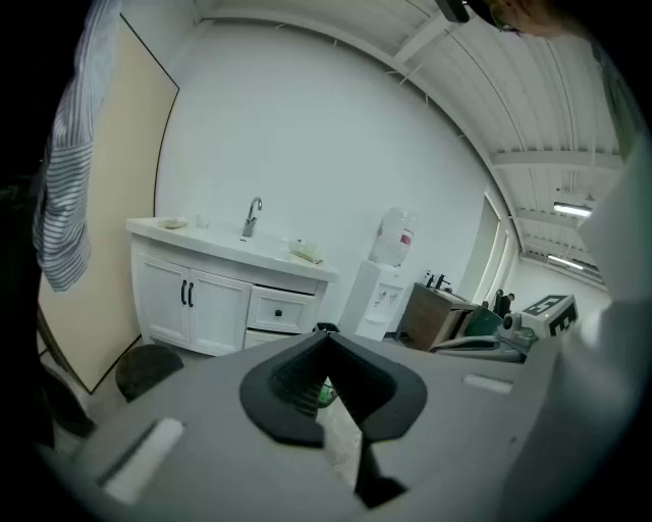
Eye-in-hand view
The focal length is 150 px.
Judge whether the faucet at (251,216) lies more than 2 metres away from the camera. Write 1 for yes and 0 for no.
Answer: 0
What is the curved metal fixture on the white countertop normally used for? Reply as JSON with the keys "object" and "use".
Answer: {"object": "faucet", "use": "dispensing water into a sink"}
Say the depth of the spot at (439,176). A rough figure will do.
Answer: 1.3 metres, roughly.
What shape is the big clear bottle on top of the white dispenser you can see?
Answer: It is roughly cylindrical.
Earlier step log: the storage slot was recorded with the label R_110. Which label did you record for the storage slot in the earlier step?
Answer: The storage slot was recorded with the label R_110.
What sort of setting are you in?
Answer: An indoor room with white walls
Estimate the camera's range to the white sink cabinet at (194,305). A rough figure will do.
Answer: Roughly 0.6 metres.
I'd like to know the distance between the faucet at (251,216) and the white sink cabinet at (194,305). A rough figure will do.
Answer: approx 0.6 metres
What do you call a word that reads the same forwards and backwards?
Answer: A word that reads the same in both directions is called a palindrome.
